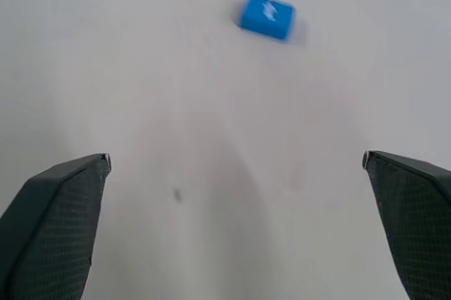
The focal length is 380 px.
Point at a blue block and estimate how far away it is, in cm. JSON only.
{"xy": [267, 16], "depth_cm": 22.7}
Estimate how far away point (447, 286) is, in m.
0.068
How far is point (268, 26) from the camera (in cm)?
22.6
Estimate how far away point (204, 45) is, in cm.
21.6
